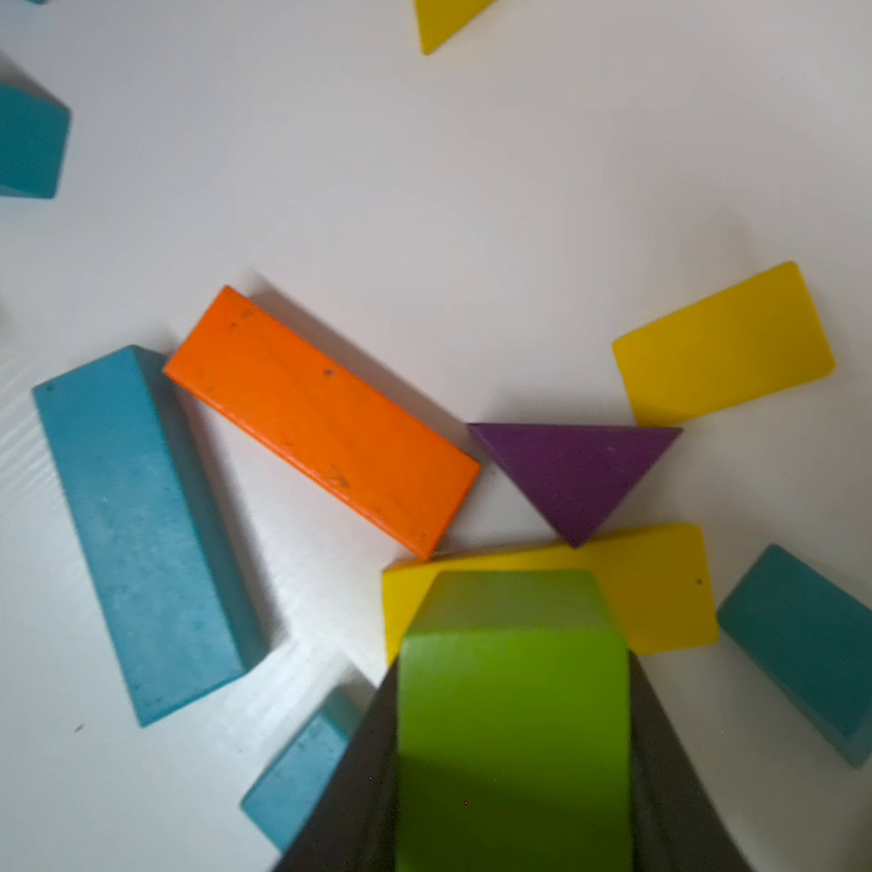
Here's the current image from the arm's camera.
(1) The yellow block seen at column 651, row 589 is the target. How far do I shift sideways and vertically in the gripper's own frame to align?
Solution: right by 0.041 m, down by 0.032 m
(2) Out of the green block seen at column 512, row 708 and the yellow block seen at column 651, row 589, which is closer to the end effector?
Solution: green block
